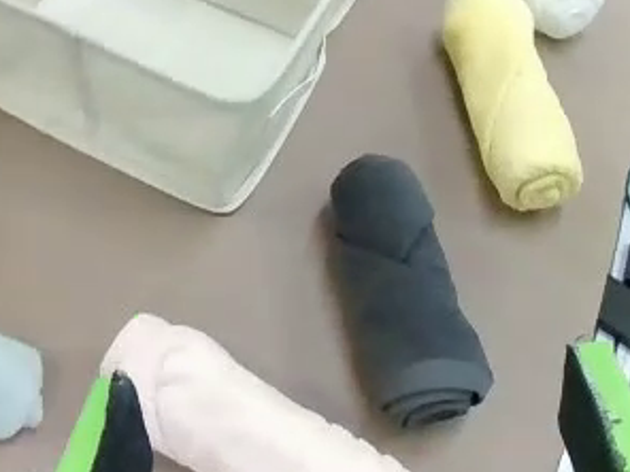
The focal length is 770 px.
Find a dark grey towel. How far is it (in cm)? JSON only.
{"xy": [418, 351], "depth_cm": 50.3}
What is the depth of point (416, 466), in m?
0.529
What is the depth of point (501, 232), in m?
0.657
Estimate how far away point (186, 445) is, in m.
0.451
